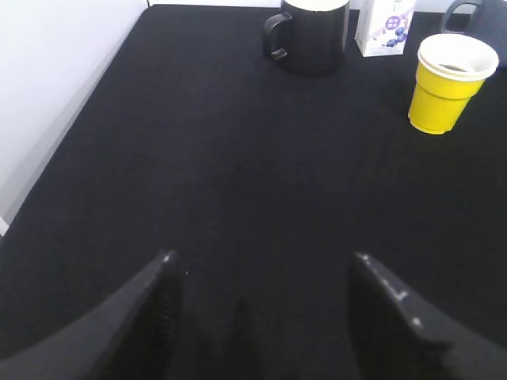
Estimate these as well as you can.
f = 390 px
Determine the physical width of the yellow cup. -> 0.064 m wide.
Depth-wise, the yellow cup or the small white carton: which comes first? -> The yellow cup is closest.
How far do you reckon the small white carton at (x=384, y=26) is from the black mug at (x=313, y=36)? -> It's about 0.104 m.
